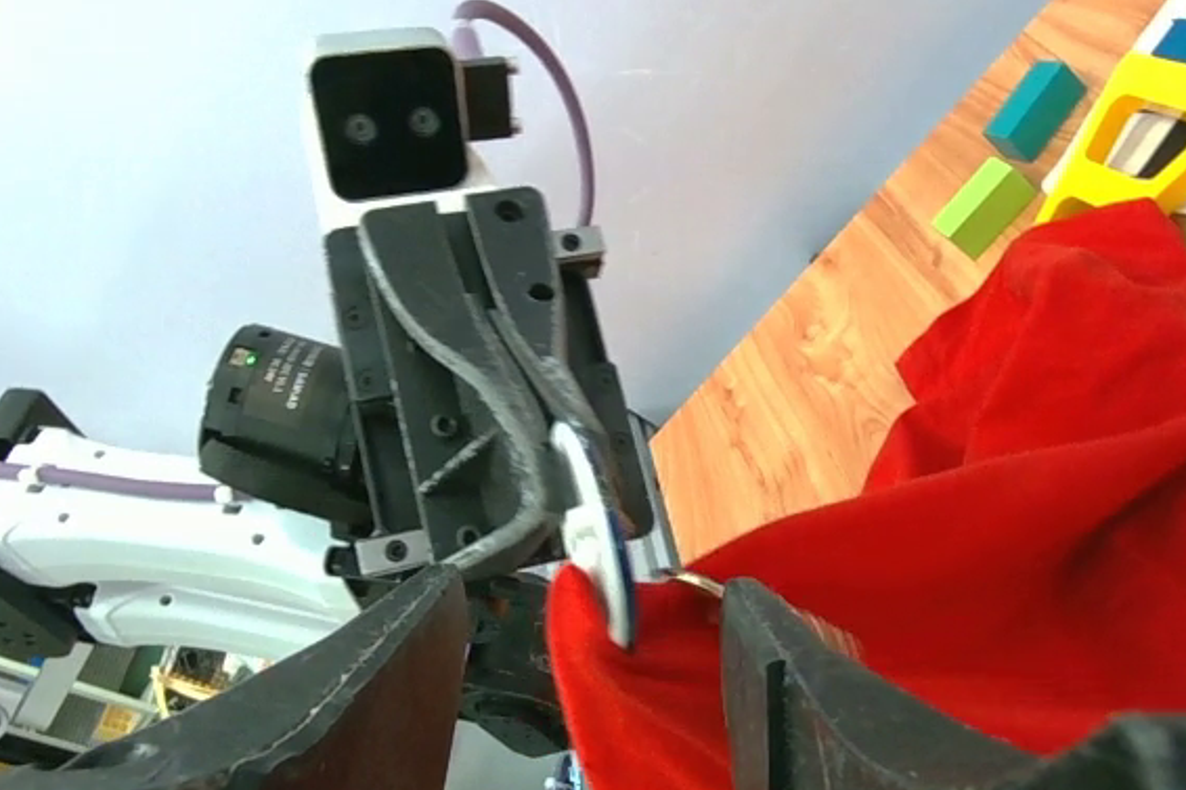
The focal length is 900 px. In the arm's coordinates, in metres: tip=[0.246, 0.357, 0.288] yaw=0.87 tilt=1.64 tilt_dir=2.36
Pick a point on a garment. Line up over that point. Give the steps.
Garment: pixel (1132, 539)
Going straight down, the gripper lands at: (617, 599)
Offset right in the image ≈ 0.025 m
Offset up in the image ≈ 0.125 m
Image right, in the arm's axes = (cos(yaw), sin(yaw)) = (cos(0.87), sin(0.87)) = (0.645, 0.764)
Image up, in the arm's axes = (-sin(yaw), cos(yaw)) = (-0.764, 0.645)
Move = offset right · image right + offset up · image up = 0.025 · (0.645, 0.764) + 0.125 · (-0.764, 0.645) = (-0.079, 0.100) m
New position = tip + move = (0.246, 0.357) + (-0.079, 0.100) = (0.167, 0.457) m
Length of the move = √((-0.079)² + 0.100²) = 0.127 m
Lined up before the move (within 0.02 m)? 0.127 ≥ 0.02, so no
